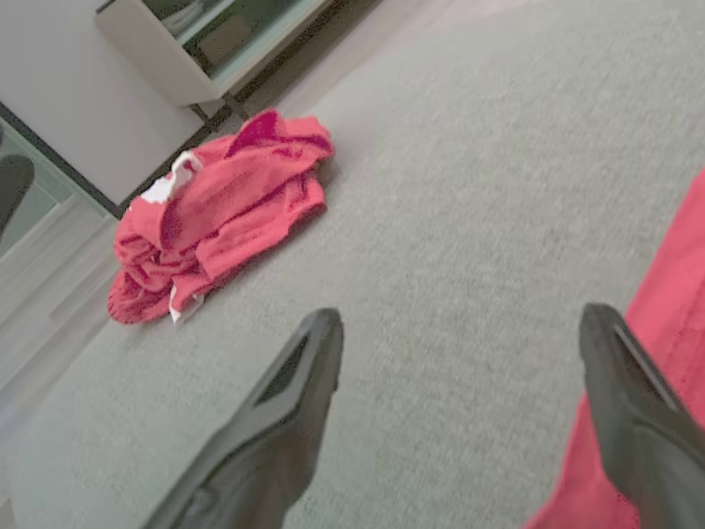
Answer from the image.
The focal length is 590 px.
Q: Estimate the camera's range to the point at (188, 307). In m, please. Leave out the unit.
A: 0.36
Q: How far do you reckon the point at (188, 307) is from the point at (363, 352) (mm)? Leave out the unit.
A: 164
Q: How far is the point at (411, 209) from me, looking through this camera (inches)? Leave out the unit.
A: 11
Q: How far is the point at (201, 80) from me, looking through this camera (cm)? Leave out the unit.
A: 190
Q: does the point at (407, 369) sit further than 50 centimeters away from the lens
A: No
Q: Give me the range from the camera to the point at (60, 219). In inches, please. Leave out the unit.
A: 104
